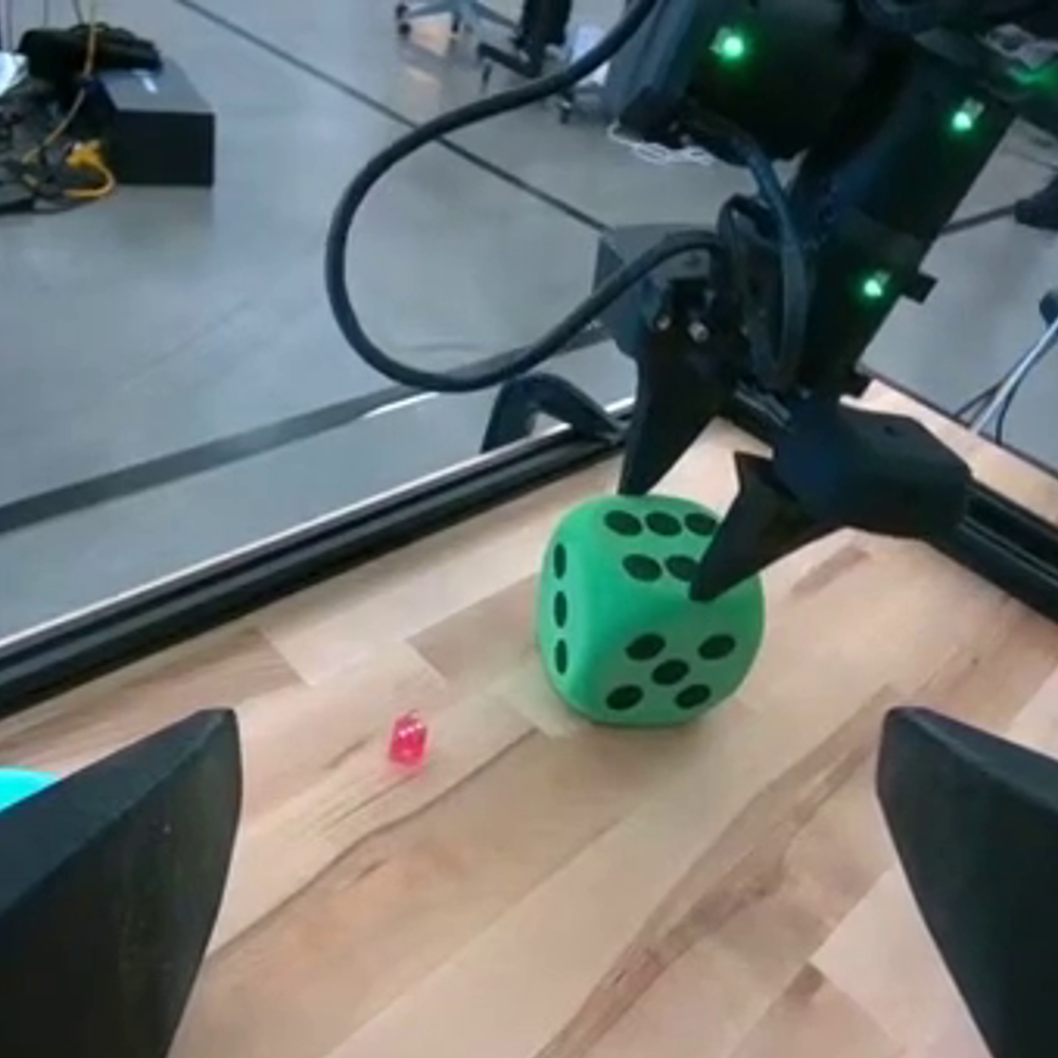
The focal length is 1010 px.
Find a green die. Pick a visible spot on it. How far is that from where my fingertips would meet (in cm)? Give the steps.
Where the fingertips would meet: at (569, 746), depth ≈ 11.0 cm
Green die: at (648, 651), depth ≈ 43.2 cm
Ahead = object depth - fingertip depth = 43.2 - 11.0 = 32.2 cm
Right of the fingertips ≈ 6.4 cm
Down from the fingertips ≈ 1.6 cm
Total distance = sqrt(ahead^2 + right^2 + down^2) = sqrt(32.2^2 + 6.4^2 + 1.6^2) = 32.9 cm
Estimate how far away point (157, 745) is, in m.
0.093
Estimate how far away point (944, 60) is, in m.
0.312
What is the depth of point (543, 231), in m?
3.241
